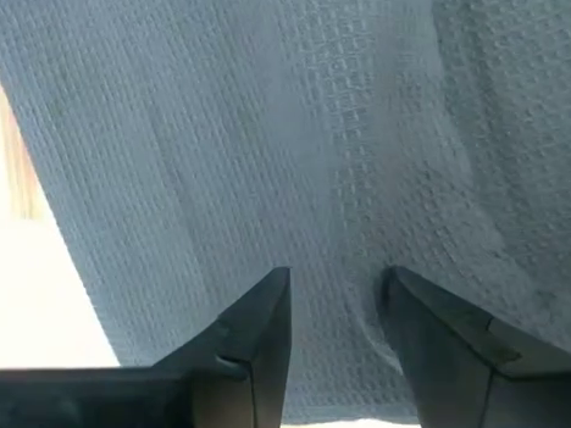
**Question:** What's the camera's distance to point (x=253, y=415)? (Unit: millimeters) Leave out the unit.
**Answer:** 62

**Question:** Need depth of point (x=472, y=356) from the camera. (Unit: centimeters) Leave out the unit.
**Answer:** 6.2

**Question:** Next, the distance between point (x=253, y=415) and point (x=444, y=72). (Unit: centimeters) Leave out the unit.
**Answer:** 10.3

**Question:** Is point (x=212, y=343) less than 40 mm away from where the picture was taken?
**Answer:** no

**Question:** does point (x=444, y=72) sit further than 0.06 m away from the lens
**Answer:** yes

